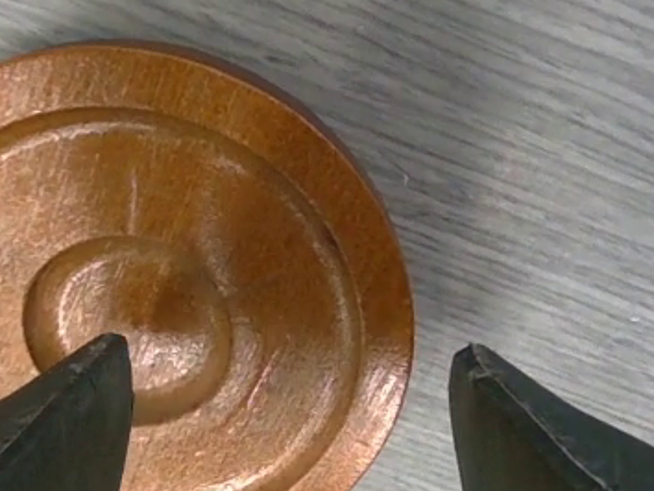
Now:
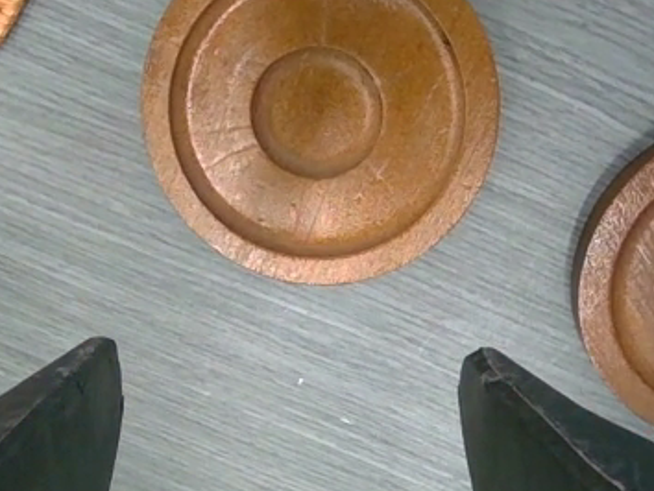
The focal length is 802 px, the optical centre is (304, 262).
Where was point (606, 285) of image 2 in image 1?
out of view
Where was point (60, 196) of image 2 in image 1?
out of view
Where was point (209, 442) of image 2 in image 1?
out of view
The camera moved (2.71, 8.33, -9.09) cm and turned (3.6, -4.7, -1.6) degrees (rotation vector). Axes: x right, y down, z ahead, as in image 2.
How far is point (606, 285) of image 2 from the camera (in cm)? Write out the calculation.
Match in image 1: out of view, so can't triangulate
Depth by eye ≈ 25.1 cm
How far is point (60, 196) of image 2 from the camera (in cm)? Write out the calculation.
Match in image 1: out of view, so can't triangulate
Depth by eye ≈ 27.1 cm
